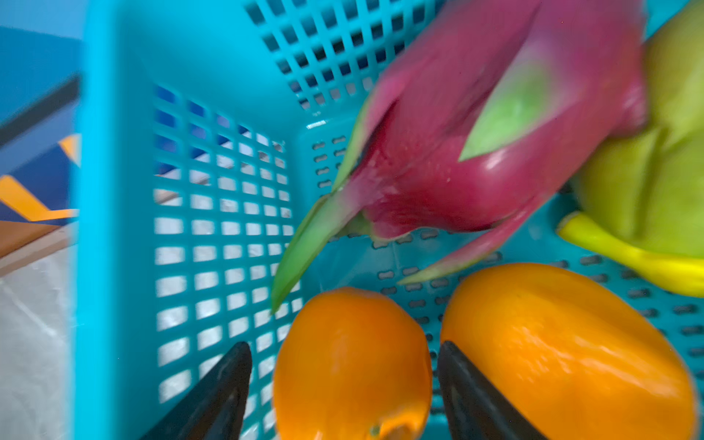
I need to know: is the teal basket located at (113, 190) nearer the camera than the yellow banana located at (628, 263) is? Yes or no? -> yes
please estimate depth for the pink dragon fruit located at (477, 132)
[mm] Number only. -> 75
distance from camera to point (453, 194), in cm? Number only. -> 8.8
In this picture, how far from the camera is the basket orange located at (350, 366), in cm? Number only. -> 8.6
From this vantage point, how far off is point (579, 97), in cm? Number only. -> 7.1
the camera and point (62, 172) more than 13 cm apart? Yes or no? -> yes
